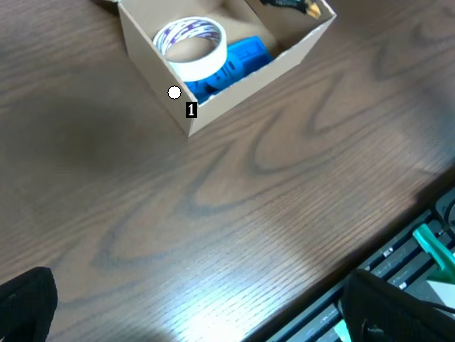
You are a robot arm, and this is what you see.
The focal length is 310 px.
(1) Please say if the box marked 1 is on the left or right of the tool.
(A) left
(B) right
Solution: (A)
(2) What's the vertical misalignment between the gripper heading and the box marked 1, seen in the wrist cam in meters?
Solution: 0.005 metres up.
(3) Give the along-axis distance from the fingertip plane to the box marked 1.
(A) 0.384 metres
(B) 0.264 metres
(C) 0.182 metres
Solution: (B)
